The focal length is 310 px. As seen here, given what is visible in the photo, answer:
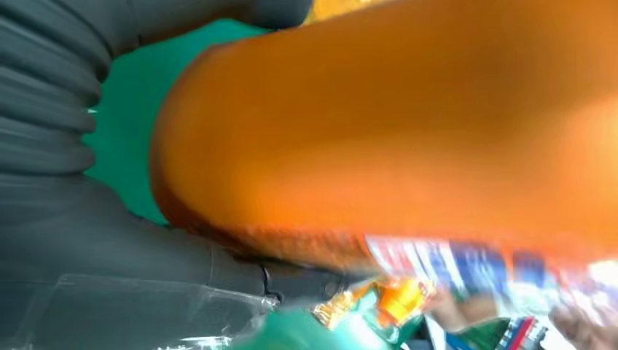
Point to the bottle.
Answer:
(408, 138)

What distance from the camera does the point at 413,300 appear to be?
0.527m
